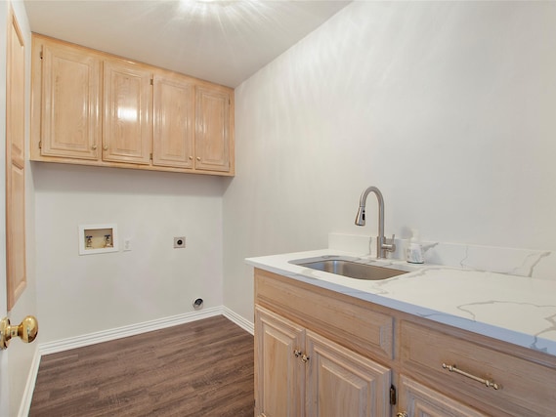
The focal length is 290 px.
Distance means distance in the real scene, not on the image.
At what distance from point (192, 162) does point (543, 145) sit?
8.12 ft

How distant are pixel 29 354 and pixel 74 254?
0.79 m

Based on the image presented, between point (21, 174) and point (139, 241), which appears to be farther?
point (139, 241)

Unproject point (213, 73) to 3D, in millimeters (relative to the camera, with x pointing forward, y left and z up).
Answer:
(2680, 584, 1231)

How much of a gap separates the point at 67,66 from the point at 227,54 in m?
1.17

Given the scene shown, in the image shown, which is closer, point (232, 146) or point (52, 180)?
point (52, 180)

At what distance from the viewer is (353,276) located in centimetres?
153

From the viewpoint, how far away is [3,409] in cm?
66

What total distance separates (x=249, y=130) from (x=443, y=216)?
6.29 ft

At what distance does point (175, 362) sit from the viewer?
2.18m

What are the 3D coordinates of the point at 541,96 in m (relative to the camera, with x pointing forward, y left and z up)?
(1.03, -0.97, 0.41)

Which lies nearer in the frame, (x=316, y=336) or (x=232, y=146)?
(x=316, y=336)

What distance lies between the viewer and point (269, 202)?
2470 mm

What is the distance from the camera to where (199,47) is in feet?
7.38

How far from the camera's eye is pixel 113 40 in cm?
219

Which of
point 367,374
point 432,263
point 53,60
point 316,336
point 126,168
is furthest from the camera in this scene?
point 126,168

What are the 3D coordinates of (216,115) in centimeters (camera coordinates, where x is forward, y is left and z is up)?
(290, 60, 92)

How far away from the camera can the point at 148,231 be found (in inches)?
111

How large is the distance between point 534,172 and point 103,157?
2699mm

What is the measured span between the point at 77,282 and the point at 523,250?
2999 mm

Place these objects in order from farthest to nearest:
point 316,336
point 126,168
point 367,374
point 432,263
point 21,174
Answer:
point 126,168
point 21,174
point 432,263
point 316,336
point 367,374

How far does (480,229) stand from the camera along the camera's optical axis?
119 cm

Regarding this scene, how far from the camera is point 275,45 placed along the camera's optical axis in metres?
2.19
